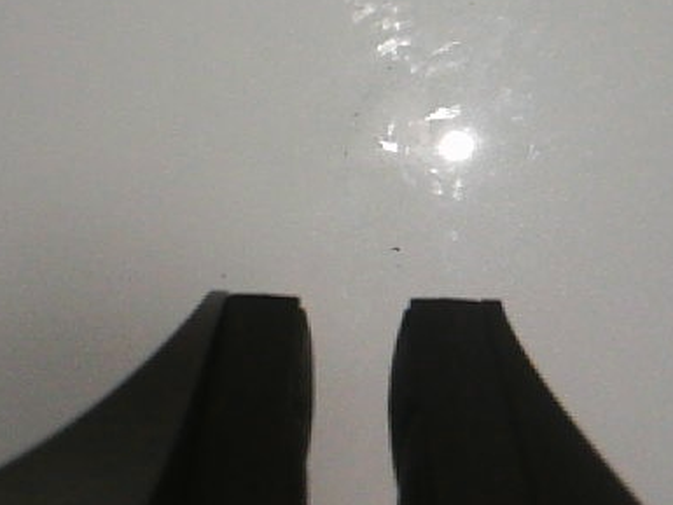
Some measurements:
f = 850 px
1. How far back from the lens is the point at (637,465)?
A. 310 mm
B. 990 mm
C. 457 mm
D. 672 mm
A.
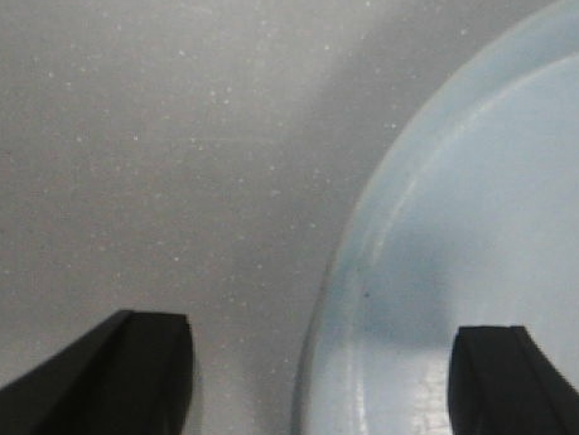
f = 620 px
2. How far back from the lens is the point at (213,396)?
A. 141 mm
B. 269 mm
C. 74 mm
A.
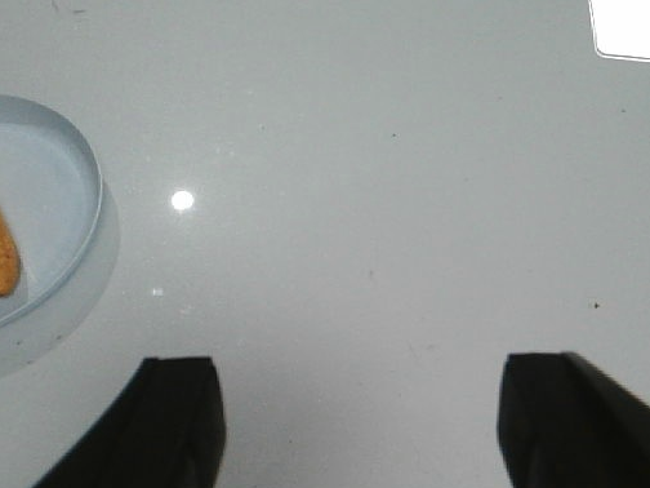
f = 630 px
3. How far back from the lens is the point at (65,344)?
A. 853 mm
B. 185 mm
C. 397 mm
C.
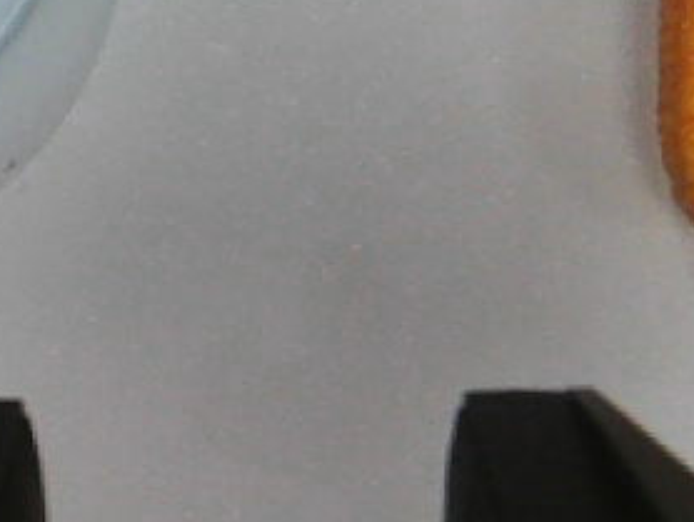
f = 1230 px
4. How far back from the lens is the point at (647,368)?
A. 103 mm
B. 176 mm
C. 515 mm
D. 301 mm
D.
